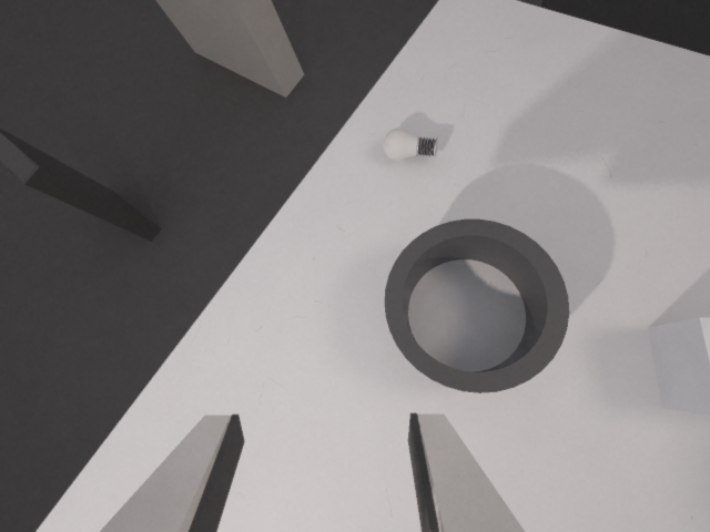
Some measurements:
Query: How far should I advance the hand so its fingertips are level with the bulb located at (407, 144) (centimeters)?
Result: 19.8 centimeters
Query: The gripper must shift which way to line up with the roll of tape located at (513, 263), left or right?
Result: right
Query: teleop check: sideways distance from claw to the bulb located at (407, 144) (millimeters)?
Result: right 48 millimeters
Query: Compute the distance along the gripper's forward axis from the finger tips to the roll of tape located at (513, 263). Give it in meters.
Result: 0.116 meters
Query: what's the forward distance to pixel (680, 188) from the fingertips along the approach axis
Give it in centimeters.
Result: 15.3 centimeters
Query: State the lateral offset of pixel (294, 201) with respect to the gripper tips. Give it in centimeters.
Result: left 4.1 centimeters
